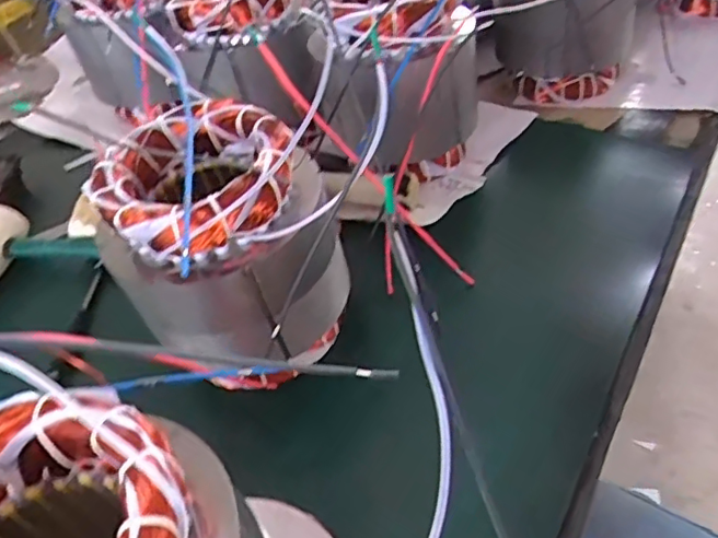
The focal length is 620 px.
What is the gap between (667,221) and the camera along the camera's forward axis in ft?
1.844

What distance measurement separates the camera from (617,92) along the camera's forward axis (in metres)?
0.722

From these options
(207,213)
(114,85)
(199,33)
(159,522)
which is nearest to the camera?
(159,522)

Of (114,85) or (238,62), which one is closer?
(238,62)

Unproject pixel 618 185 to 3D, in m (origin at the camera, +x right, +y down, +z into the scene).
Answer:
(0.261, -0.084, 0.601)

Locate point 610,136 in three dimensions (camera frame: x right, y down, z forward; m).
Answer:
(0.272, -0.144, 0.649)

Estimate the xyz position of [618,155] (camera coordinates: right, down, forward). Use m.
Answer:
(0.268, -0.117, 0.618)

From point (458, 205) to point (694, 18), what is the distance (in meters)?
0.496

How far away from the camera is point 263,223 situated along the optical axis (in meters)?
0.403

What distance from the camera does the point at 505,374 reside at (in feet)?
1.687

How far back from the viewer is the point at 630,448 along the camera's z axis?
1168 millimetres

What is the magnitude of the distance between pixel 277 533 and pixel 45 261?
0.393 m

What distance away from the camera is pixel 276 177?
40.1cm

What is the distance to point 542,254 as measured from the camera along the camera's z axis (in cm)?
57.5

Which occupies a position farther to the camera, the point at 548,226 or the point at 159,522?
the point at 548,226

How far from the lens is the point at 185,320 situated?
42.3cm

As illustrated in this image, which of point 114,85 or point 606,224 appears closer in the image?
point 606,224

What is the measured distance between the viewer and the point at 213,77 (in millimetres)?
669

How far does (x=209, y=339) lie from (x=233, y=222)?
0.288 ft

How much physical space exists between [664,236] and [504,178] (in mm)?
166

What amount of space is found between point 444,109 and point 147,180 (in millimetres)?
285

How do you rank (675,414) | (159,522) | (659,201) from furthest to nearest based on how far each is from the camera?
1. (675,414)
2. (659,201)
3. (159,522)

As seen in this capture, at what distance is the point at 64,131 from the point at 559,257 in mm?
660
